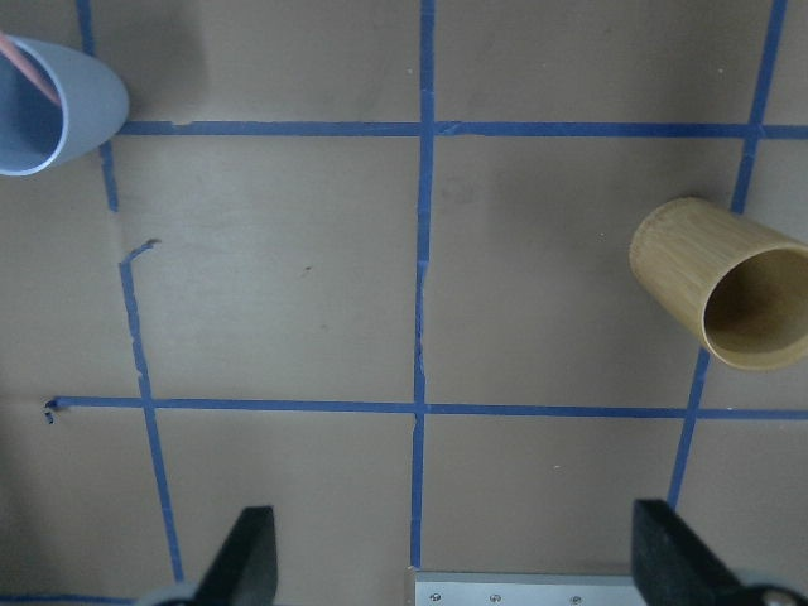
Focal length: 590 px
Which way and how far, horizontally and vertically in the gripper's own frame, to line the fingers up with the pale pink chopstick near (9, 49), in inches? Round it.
10 inches to the left, 7 inches up
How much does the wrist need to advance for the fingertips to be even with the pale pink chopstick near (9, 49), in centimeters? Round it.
approx. 20 centimeters
